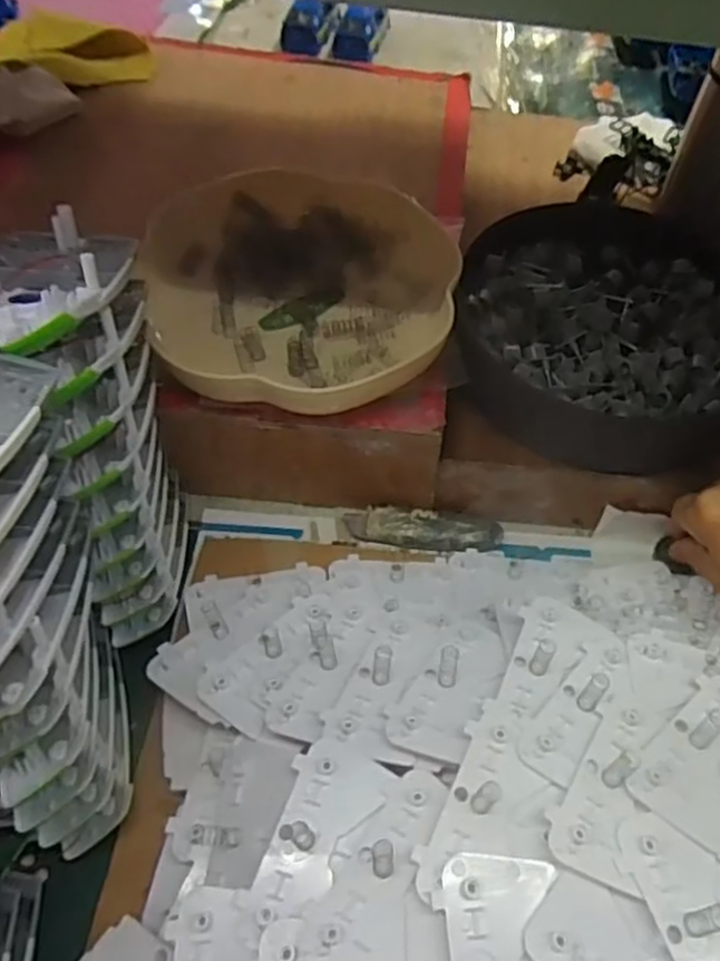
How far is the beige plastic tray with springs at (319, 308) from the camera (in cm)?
46.8
